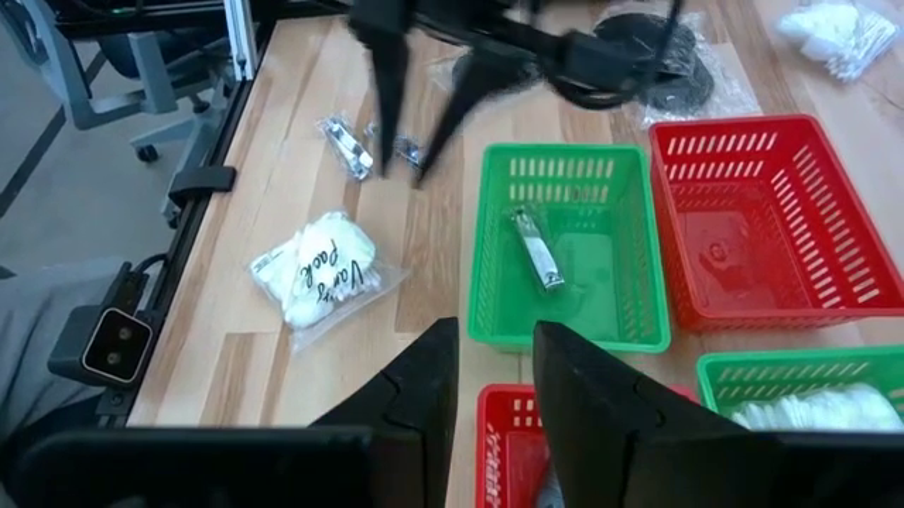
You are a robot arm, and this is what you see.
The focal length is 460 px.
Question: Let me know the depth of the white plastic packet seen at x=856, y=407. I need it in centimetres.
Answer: 23.2

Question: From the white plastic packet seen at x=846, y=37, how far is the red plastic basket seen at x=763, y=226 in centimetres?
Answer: 21.3

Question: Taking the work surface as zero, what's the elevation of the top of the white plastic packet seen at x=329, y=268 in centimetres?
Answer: 2.7

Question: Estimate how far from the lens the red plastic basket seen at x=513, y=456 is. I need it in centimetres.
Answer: 27.7

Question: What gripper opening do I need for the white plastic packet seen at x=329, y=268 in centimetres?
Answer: 8.0

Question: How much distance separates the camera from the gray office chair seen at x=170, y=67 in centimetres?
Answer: 113.6

